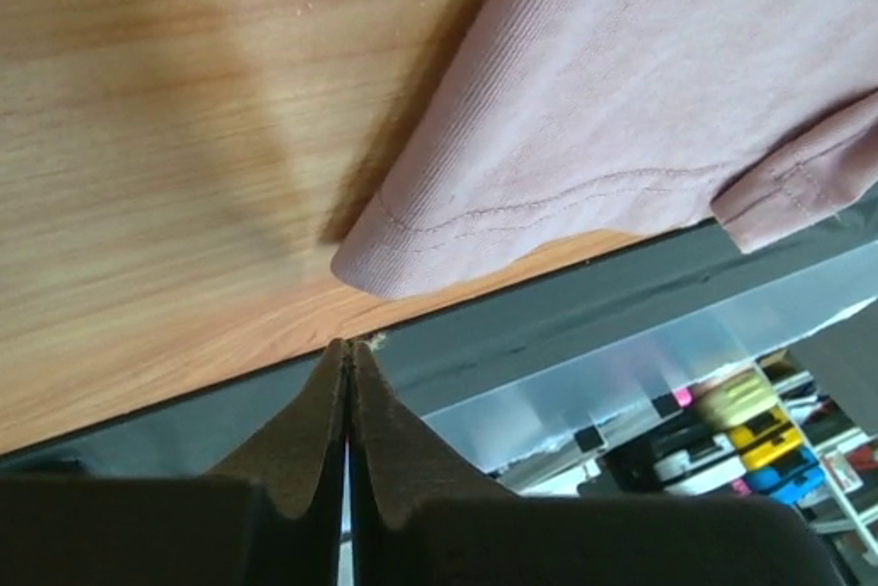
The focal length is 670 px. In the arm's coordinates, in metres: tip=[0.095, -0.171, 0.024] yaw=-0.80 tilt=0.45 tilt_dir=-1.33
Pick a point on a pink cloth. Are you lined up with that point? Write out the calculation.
Pink cloth: pixel (671, 58)
Going straight down, the gripper lands at: (316, 284)
Gap right in the image ≈ 0.070 m
Gap up in the image ≈ 0.052 m
Image right, in the arm's axes = (cos(yaw), sin(yaw)) = (cos(-0.80), sin(-0.80)) = (0.697, -0.717)
Image up, in the arm's axes = (-sin(yaw), cos(yaw)) = (0.717, 0.697)
Move = gap right × image right + gap up × image up = 0.070 × (0.697, -0.717) + 0.052 × (0.717, 0.697) = (0.086, -0.014) m
Goal = tip + move = (0.095, -0.171) + (0.086, -0.014) = (0.181, -0.185) m
Length of the move = √(0.086² + (-0.014)²) = 0.087 m
Lined up (within 0.02 m)? 0.087 ≥ 0.02, so no
